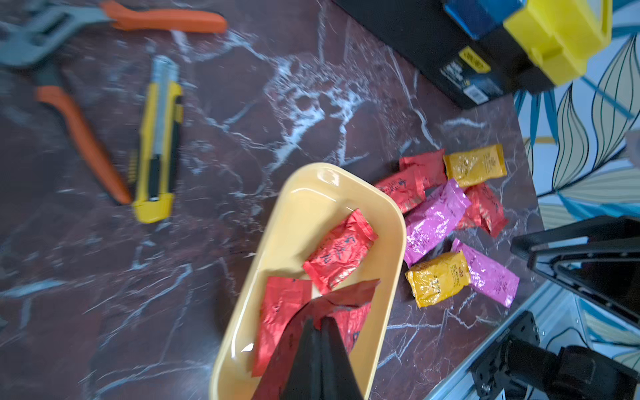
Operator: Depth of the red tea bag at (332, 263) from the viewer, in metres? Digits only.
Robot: 0.27
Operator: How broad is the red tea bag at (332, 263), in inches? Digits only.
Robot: 2
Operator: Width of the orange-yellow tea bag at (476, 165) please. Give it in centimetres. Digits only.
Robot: 6
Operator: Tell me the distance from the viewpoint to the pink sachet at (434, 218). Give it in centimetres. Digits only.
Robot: 33
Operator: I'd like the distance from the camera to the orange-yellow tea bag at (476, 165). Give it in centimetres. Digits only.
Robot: 39
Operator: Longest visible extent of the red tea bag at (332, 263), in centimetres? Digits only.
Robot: 10
